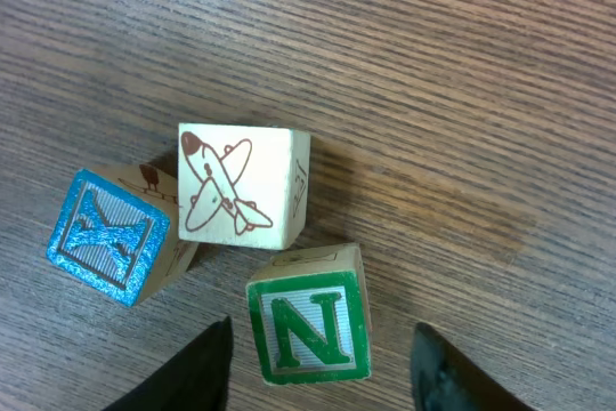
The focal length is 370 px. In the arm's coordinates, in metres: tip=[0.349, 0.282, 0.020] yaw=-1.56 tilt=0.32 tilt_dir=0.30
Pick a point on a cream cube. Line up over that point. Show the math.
Cream cube: at (242, 163)
Spot straight below the gripper: (320, 339)
Gap right in the image ≈ -0.019 m
Gap up in the image ≈ 0.045 m
Image right, in the arm's axes = (cos(yaw), sin(yaw)) = (cos(-1.56), sin(-1.56)) = (0.011, -1.000)
Image up, in the arm's axes = (-sin(yaw), cos(yaw)) = (1.000, 0.011)
Move = gap right * image right + gap up * image up = -0.019 * (0.011, -1.000) + 0.045 * (1.000, 0.011) = (0.045, 0.019) m
New position = tip + move = (0.349, 0.282) + (0.045, 0.019) = (0.394, 0.301) m
Length of the move = sqrt(0.045^2 + 0.019^2) = 0.049 m
Lined up already (within 0.02 m)? 0.049 >= 0.02, so no
